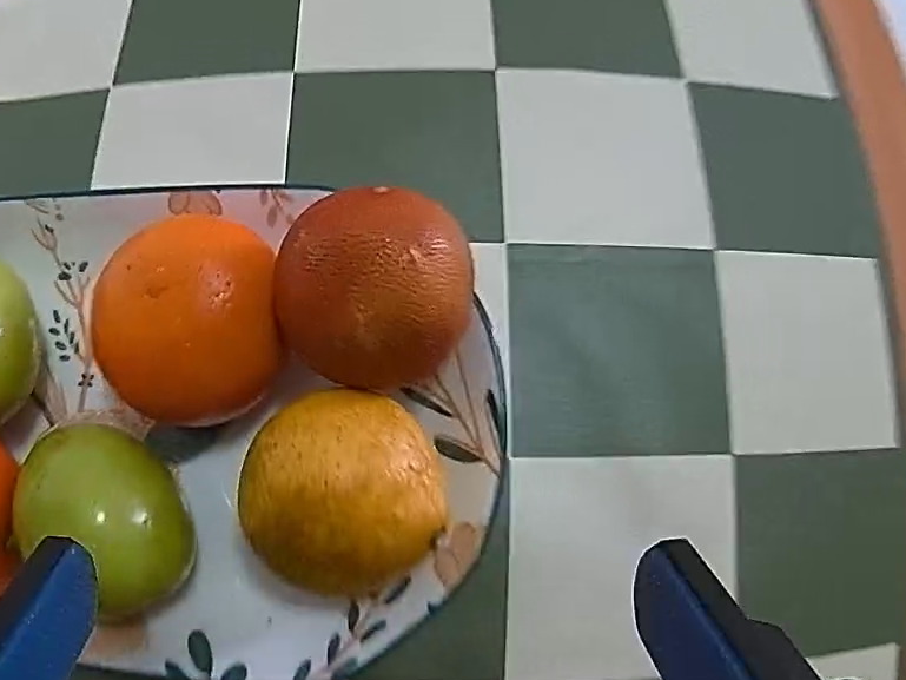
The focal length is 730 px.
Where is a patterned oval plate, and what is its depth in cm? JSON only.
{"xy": [239, 627], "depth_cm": 21.2}
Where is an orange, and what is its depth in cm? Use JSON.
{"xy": [180, 324], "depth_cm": 19.5}
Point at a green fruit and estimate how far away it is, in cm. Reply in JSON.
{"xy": [88, 483], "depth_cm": 18.8}
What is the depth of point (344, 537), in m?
0.174
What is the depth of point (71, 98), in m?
0.286
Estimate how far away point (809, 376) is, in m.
0.230
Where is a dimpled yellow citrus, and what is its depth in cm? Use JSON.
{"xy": [338, 489], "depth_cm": 17.4}
